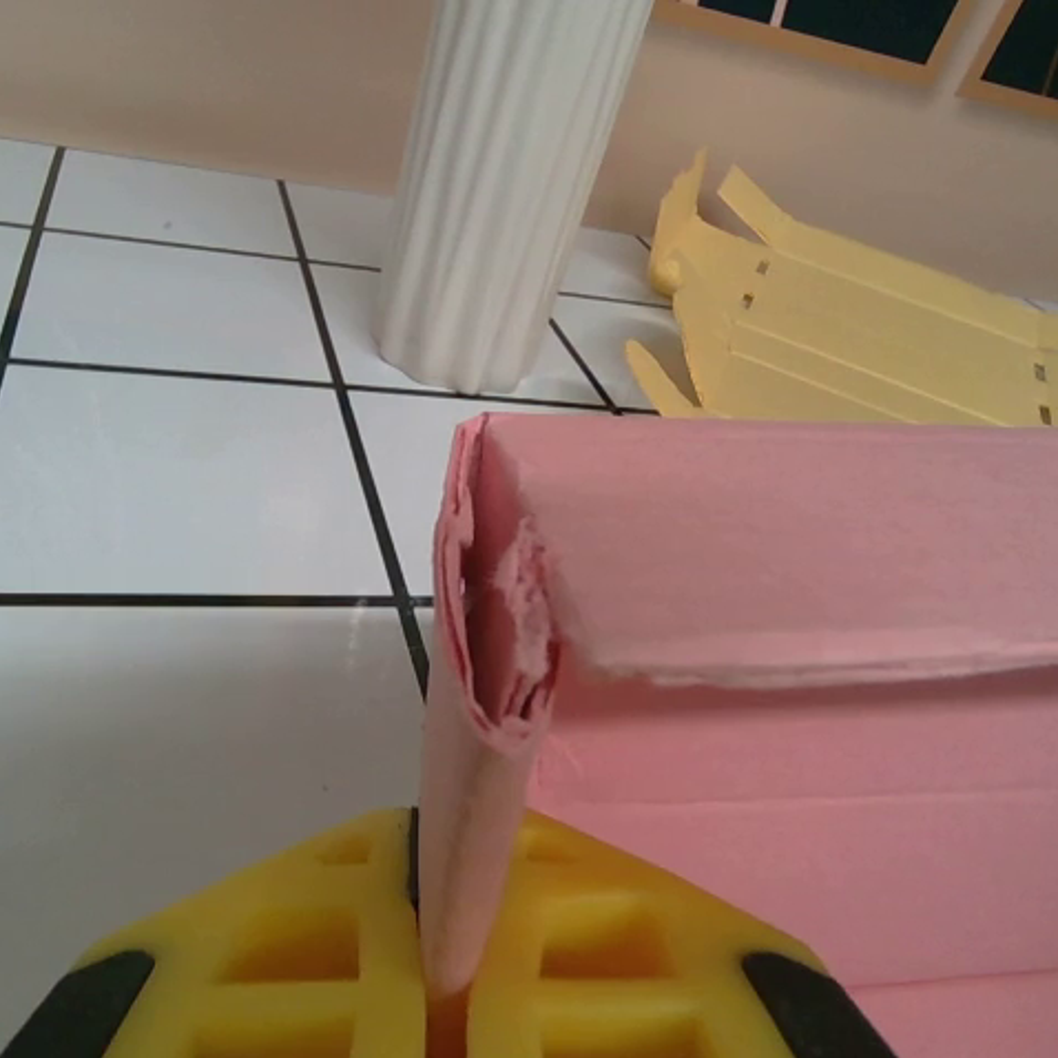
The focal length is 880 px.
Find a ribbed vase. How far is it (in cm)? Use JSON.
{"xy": [523, 76], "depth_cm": 23.5}
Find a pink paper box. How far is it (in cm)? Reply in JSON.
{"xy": [815, 665], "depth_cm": 5.4}
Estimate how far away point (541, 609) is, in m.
0.060
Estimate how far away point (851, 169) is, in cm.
53.6
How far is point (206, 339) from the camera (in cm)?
28.6
